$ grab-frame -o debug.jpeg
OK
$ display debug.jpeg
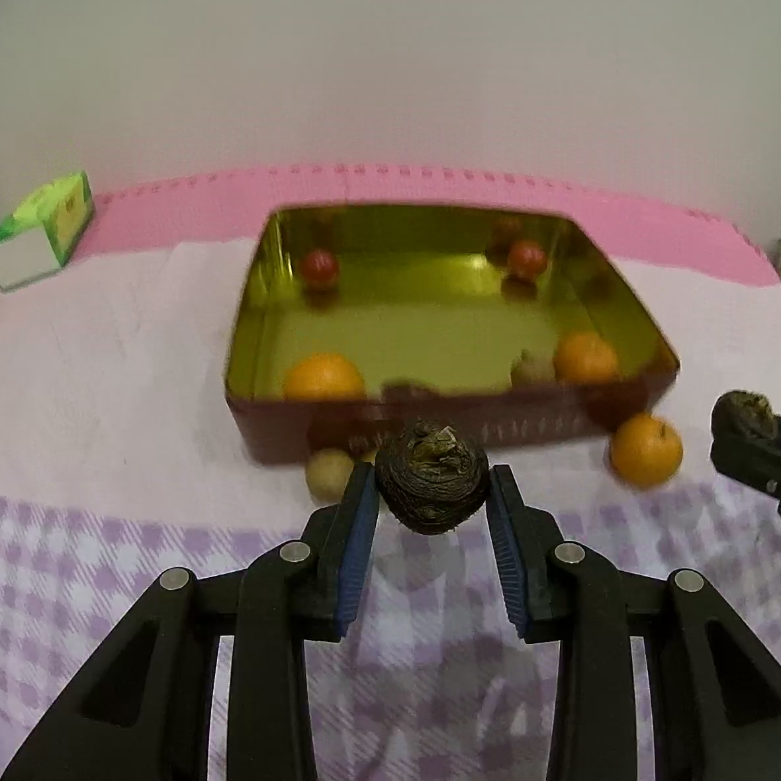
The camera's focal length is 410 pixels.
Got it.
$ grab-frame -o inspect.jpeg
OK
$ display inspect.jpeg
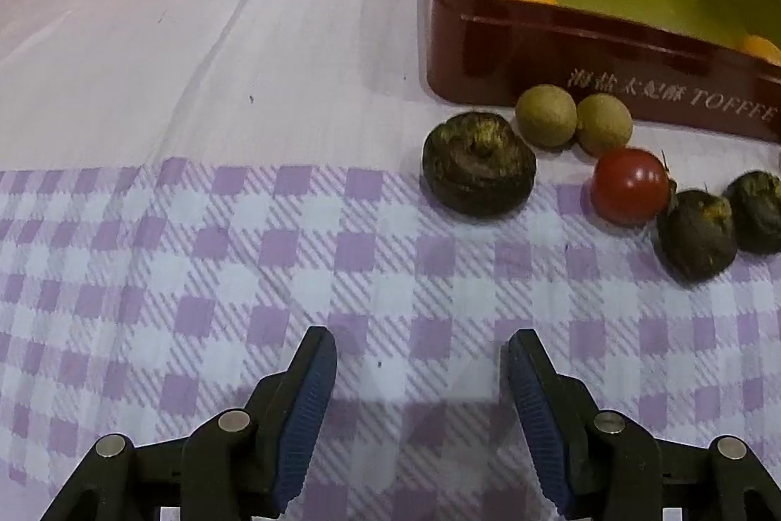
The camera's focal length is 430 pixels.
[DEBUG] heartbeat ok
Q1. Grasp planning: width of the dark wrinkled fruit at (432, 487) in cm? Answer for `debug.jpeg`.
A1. My estimate is 3.0 centimeters.

